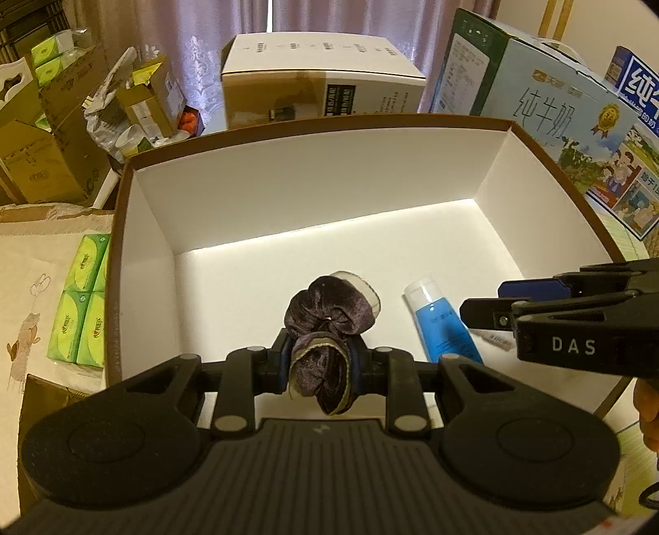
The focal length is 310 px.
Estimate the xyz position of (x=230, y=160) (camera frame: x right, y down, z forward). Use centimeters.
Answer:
(-6.4, -7.0, 19.9)

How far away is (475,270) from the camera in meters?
0.279

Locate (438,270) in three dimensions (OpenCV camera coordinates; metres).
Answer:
(0.110, 0.009, 0.276)

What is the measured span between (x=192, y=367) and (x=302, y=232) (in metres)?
0.211

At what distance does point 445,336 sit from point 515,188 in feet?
0.575

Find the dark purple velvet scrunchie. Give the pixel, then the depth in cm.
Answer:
(325, 324), 13.6 cm

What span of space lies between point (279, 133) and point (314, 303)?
124mm

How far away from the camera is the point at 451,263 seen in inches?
11.11

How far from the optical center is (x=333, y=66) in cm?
22.4

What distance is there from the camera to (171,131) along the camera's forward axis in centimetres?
69.8

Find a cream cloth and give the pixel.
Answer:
(37,263)

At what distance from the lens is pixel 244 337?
0.230 meters

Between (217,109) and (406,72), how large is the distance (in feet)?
4.017

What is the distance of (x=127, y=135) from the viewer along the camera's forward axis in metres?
0.630

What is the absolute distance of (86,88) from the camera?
23.10 inches

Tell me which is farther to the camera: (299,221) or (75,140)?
(75,140)

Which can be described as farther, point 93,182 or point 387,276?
point 93,182

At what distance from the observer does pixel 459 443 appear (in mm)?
50

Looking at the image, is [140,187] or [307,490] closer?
[307,490]
